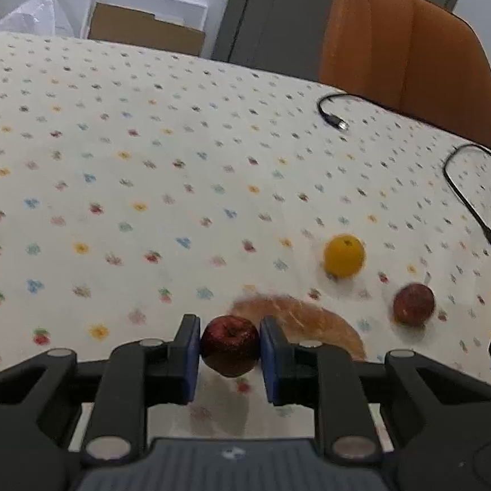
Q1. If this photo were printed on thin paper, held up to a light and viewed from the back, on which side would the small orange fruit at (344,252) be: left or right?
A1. Left.

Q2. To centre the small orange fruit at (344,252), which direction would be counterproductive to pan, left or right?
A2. Left.

